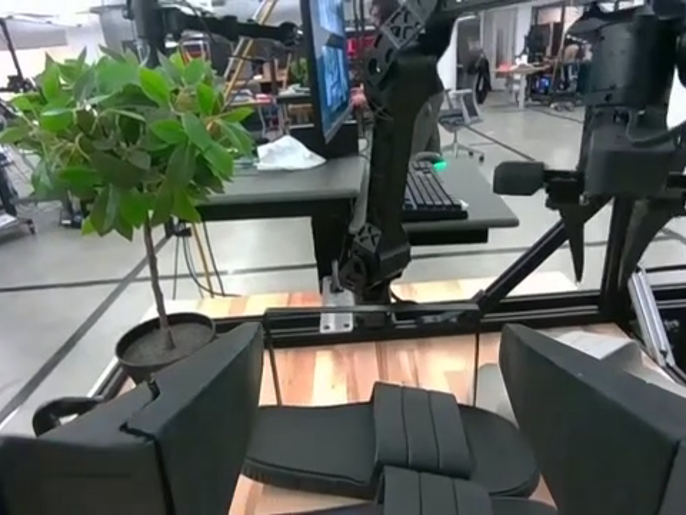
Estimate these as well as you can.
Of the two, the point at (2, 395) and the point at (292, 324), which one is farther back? The farther one is the point at (2, 395).
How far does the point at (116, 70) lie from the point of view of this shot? Estimated at 0.405 m.
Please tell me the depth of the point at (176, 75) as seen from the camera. The camera is 0.432 m from the point at (176, 75).
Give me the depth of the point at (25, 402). 1.954 m.
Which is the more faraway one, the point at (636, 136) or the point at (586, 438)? Looks like the point at (636, 136).
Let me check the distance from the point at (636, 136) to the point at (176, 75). Straight line: 0.390 m.
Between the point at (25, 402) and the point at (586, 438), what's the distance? About 2.420 m, straight-line.
